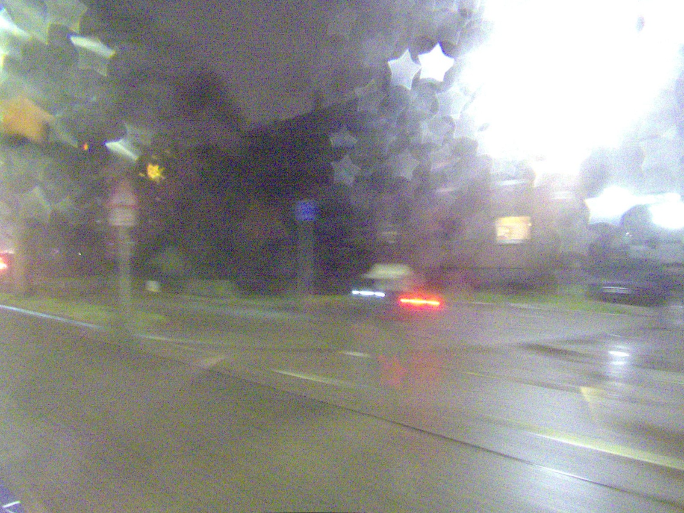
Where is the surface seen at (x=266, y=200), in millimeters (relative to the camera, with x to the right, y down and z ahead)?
(-2856, -2045, 15781)

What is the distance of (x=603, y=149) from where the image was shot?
2480 cm

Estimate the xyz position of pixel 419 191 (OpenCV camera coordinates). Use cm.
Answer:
(422, -348, 2382)

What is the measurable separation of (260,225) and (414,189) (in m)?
11.4

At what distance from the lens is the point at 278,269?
1541 centimetres

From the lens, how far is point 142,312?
41.9ft

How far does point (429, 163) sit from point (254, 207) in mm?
11961

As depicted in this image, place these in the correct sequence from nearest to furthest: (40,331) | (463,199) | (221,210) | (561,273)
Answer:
(40,331) < (221,210) < (561,273) < (463,199)

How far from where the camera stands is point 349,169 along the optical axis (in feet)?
48.8

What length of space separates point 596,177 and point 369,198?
13702mm

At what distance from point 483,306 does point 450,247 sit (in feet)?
17.2

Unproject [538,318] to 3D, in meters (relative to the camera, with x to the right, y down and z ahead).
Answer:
(4.92, 1.51, 11.06)

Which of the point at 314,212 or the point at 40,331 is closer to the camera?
the point at 40,331

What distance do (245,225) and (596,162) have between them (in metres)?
18.5

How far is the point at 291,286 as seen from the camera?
15926 millimetres

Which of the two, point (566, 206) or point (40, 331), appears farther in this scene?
point (566, 206)

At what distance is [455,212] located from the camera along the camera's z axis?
74.1ft

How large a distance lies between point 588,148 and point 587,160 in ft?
2.35

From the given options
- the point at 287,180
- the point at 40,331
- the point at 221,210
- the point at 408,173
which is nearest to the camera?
the point at 40,331

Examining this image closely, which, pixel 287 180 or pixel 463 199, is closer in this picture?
pixel 287 180

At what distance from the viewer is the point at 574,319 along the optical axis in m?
10.8

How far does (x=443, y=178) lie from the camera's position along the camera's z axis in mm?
27490

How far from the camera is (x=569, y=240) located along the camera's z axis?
18758mm
